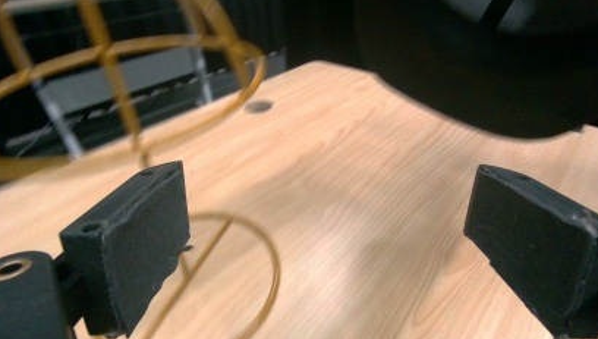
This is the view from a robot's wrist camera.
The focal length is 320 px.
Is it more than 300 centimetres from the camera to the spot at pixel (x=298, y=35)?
No

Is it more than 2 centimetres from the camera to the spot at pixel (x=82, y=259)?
Yes

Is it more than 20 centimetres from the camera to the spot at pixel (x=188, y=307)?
Yes

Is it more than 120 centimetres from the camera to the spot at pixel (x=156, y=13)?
Yes

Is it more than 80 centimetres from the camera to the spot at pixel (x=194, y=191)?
No

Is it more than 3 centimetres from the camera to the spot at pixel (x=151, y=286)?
Yes

